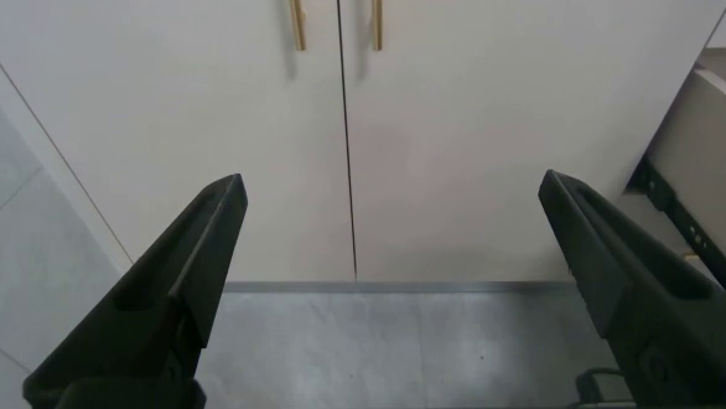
**Question:** Distance of the spot at pixel column 399, row 154 from the lens? Report lengths in centimetres.
**Answer:** ~57.8cm

**Question:** Distance of the spot at pixel column 393, row 180 from the lens? Report lengths in centimetres.
**Answer:** ~61.2cm

**Question:** Distance of the spot at pixel column 100, row 202 from the lens? Report lengths in centimetres.
**Answer:** ~64.5cm

